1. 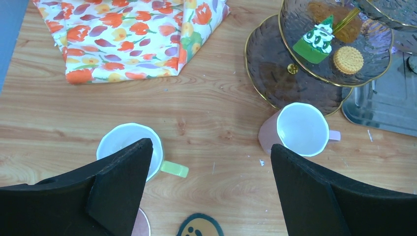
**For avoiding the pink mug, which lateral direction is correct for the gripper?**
Left.

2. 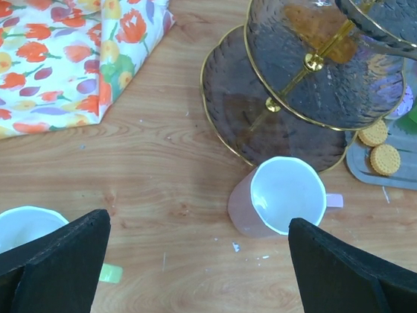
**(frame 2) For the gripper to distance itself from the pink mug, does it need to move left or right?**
Left.

